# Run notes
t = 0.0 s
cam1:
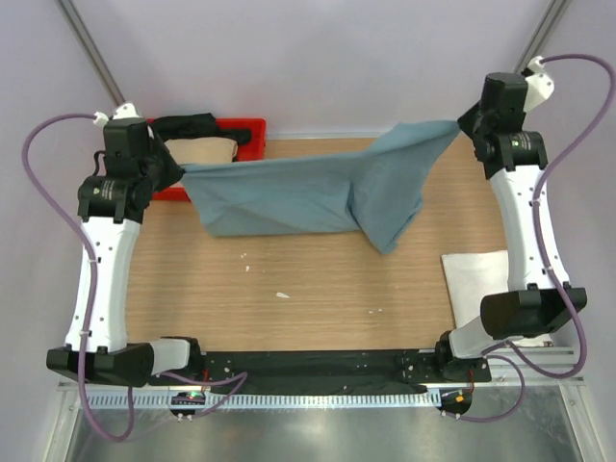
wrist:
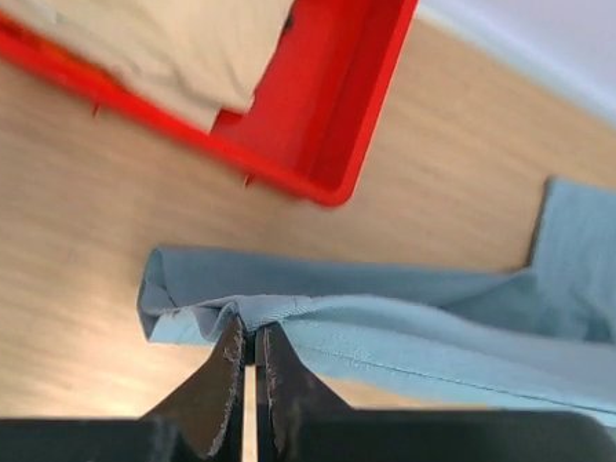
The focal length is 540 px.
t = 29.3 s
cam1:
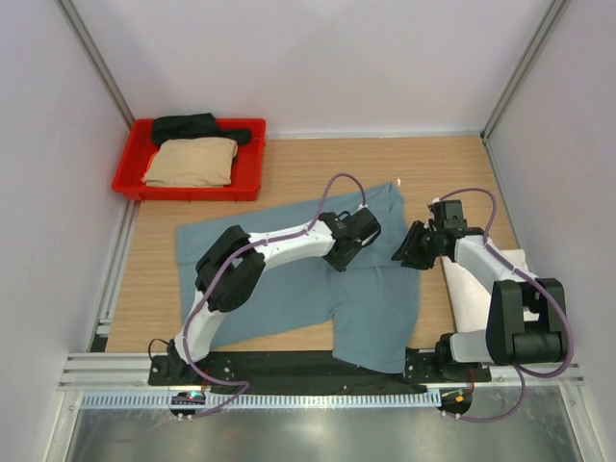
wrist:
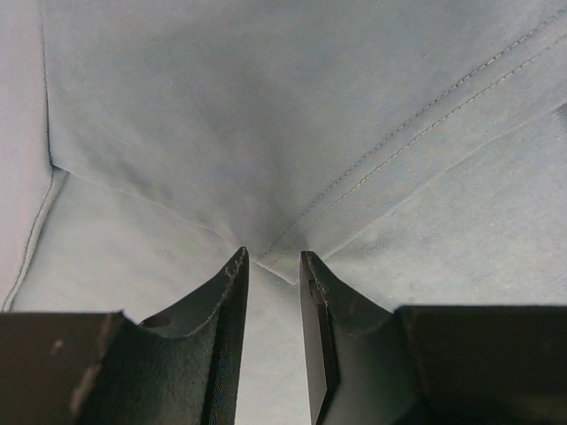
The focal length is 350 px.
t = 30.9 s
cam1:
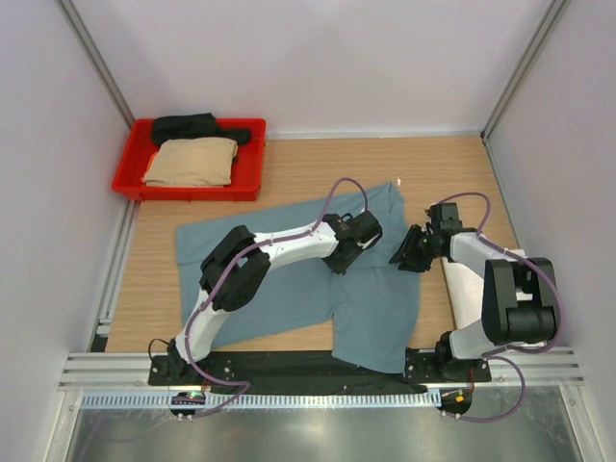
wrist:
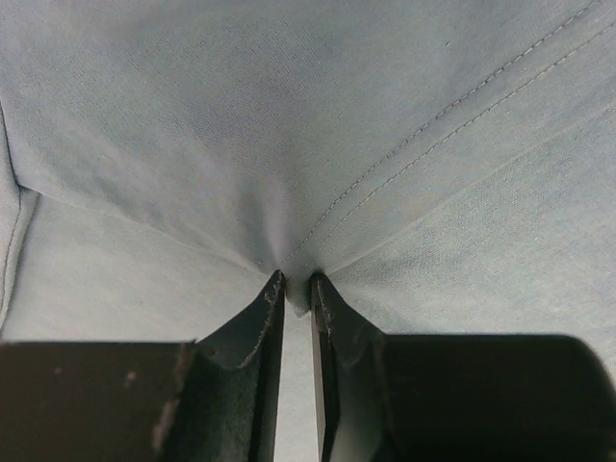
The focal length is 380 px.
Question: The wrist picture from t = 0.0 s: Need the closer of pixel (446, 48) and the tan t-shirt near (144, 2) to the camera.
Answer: tan t-shirt near (144, 2)

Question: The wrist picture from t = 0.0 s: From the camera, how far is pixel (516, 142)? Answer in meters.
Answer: 0.643

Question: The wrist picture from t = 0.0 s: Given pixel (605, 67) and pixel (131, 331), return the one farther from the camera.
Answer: pixel (605, 67)

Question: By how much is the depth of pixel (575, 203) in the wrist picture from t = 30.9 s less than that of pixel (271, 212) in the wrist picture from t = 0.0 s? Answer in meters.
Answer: 0.398

